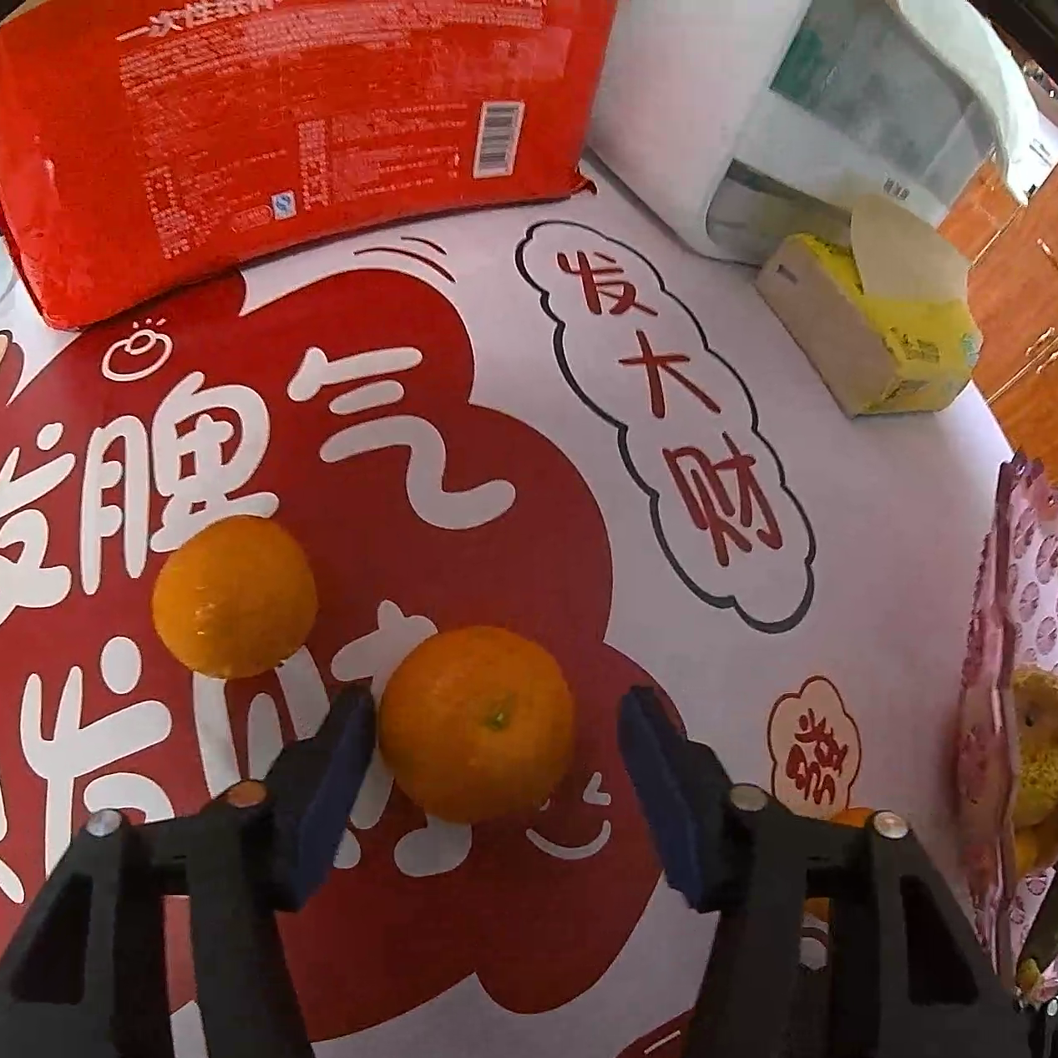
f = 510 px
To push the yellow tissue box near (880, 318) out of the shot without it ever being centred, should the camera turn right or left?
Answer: left
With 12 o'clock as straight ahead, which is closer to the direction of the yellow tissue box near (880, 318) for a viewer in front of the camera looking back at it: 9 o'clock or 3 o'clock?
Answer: 9 o'clock
